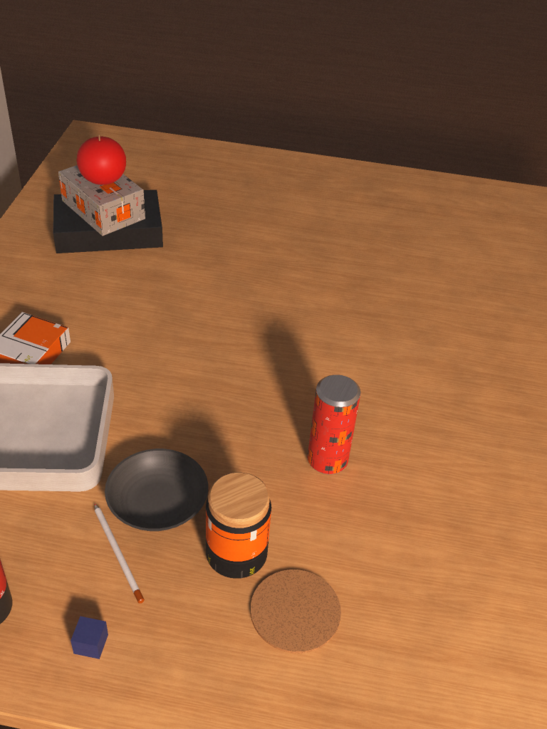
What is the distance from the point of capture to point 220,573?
953 mm

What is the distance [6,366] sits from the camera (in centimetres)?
113.2

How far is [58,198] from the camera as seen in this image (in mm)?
1415

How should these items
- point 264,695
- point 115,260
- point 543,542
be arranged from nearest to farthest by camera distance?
point 264,695
point 543,542
point 115,260

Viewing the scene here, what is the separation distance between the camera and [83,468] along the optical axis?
1015mm

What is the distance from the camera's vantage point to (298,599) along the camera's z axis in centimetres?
94.0

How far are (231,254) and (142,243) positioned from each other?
0.484ft

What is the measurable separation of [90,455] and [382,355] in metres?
0.45

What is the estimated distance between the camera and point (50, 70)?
11.925 ft

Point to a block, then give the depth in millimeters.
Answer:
(89, 637), 868 millimeters

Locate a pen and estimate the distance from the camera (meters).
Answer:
[119,555], 0.963 meters

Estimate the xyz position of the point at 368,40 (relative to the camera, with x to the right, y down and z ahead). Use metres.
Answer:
(0.456, -1.554, 4.043)

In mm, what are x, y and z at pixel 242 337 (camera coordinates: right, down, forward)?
(-46, -40, 1252)

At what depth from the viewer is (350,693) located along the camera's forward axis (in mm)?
869

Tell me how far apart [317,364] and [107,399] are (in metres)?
0.31

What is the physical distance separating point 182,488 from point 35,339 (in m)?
0.32

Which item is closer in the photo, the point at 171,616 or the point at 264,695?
the point at 264,695

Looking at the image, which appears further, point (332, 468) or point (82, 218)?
point (82, 218)

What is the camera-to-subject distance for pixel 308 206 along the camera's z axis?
151.4 centimetres
